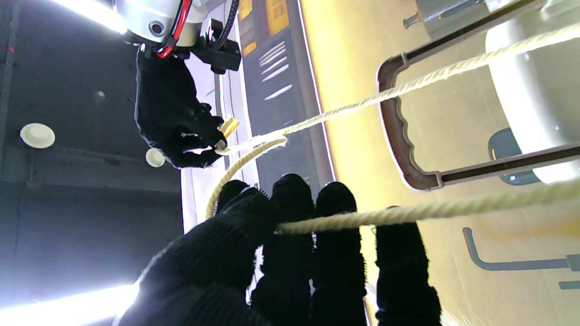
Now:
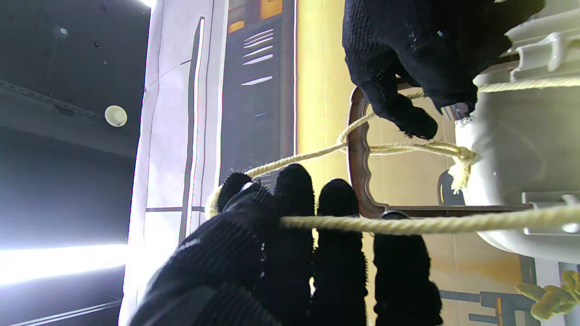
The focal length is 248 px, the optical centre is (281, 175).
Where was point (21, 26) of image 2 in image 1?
[68, 98]
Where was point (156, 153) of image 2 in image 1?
[198, 180]
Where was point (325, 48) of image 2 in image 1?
[337, 45]
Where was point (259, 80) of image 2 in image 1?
[281, 91]
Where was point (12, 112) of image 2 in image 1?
[72, 172]
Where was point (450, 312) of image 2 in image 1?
[536, 285]
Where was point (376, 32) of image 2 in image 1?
moved
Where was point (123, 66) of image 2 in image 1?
hidden
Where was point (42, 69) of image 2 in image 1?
[90, 130]
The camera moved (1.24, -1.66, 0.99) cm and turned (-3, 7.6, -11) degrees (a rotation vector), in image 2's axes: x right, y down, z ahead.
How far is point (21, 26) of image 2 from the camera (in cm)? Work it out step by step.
Same point in image 1: (68, 98)
Lens distortion: too large to triangulate
Depth ≈ 141.9 cm
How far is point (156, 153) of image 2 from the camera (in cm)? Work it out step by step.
Same point in image 1: (198, 180)
Lens distortion: small
With the camera's turn undone = (198, 180) rotated by (3, -7.6, 11) degrees = (161, 147)
Disparity in y = 147 - 153 = -6 px, too small to triangulate
Depth ≈ 68.9 cm
